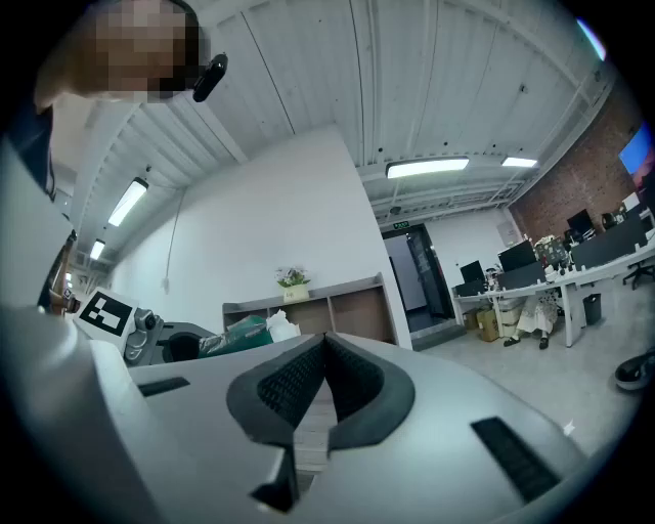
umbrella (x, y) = not in frame
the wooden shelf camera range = 80 cm
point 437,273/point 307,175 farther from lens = point 437,273
